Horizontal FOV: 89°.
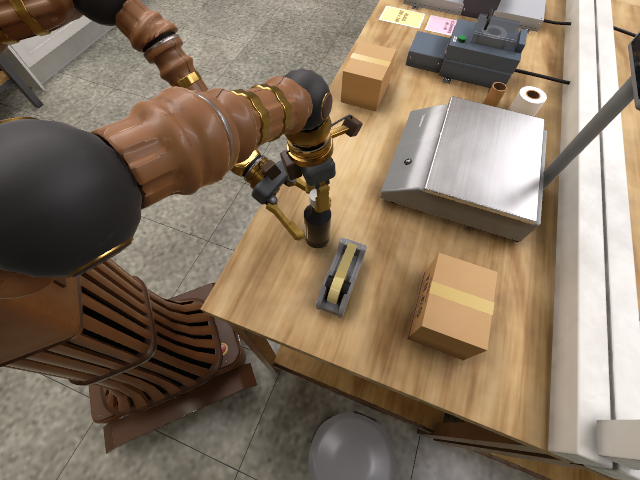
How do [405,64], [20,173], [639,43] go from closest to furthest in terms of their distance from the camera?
[20,173] < [639,43] < [405,64]

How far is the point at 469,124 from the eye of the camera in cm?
78.2

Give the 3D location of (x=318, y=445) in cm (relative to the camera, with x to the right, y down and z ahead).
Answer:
(-0.4, 58.4, 93.1)

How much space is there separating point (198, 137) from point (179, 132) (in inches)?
0.53

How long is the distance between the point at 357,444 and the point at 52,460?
1.16 metres

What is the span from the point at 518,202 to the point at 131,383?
111.8 centimetres

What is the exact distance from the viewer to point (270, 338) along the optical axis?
64.0cm

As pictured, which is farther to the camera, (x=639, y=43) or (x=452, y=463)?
(x=452, y=463)

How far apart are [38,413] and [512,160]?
1844 mm

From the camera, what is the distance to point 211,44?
2493 mm

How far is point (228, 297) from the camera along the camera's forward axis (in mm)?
676

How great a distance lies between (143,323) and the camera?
0.86 meters

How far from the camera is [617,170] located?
0.76m

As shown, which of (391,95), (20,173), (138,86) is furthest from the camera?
(138,86)

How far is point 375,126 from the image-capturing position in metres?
0.92

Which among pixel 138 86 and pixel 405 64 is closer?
pixel 405 64

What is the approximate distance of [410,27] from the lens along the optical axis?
116.8 centimetres

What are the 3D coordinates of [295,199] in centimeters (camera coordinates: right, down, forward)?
(-6.0, -9.9, 79.8)

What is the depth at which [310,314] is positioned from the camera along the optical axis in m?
0.66

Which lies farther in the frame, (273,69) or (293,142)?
(273,69)

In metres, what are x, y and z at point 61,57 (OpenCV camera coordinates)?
(-1.818, -1.283, 2.306)

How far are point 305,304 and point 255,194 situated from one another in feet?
0.80

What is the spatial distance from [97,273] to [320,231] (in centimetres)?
48.7
